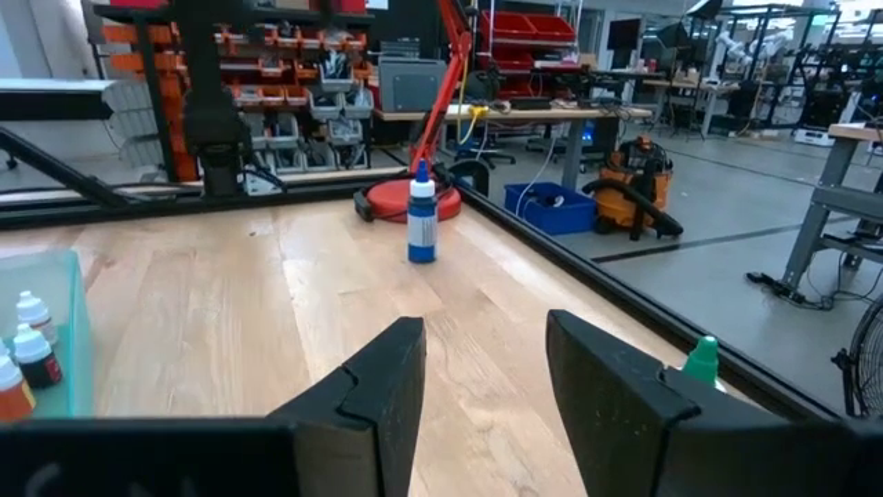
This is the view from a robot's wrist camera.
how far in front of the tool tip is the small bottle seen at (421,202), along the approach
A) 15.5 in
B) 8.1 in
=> A
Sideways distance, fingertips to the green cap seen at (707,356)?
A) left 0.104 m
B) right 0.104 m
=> B
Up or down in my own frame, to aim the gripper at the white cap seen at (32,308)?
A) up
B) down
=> B
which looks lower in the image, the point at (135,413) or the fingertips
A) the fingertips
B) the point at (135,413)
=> B
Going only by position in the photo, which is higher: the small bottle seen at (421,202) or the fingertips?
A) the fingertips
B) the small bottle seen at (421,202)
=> B
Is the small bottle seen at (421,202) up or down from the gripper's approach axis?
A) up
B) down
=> B
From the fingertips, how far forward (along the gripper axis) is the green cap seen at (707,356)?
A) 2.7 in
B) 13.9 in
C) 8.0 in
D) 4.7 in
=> A
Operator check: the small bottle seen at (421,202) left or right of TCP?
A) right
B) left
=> B
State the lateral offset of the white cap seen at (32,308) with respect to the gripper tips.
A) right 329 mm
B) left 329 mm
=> B
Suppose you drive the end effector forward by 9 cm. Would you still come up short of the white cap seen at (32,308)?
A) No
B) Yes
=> B
